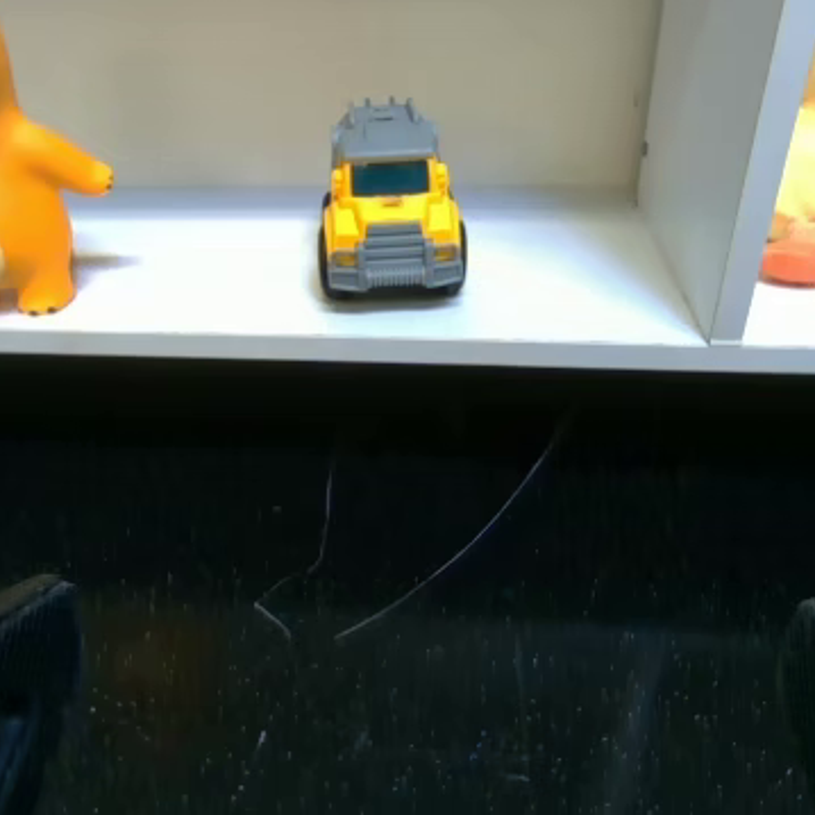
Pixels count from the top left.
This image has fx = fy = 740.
<question>How wide is the truck where the fingers would close on it? A rough figure will do.</question>
<answer>54 mm</answer>
